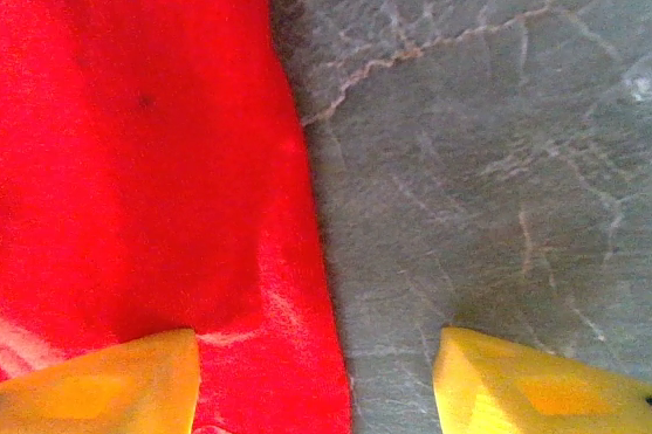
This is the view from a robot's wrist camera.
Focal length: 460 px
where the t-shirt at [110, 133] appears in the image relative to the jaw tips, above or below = above
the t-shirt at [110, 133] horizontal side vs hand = left
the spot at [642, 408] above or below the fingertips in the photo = below
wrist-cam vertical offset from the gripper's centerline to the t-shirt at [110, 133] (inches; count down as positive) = -2
